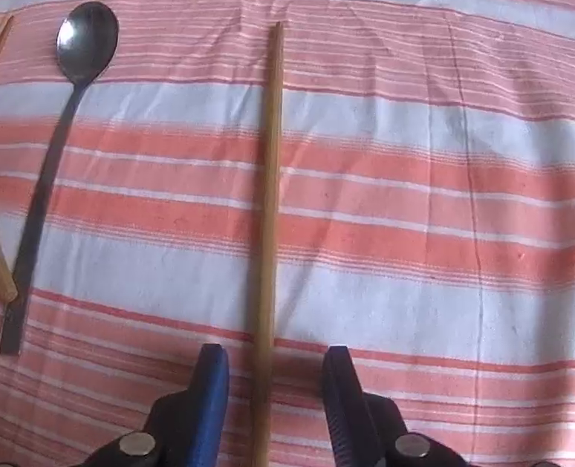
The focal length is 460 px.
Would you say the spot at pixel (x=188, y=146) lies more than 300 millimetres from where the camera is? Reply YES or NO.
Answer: NO
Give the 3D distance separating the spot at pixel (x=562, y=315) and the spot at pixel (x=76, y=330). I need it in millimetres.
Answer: 159 millimetres
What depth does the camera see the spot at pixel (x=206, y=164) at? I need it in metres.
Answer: 0.169 metres
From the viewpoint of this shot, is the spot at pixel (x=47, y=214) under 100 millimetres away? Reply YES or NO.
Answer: NO
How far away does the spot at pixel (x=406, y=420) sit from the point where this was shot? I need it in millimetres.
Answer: 118 millimetres
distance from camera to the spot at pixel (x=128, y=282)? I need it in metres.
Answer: 0.144 metres
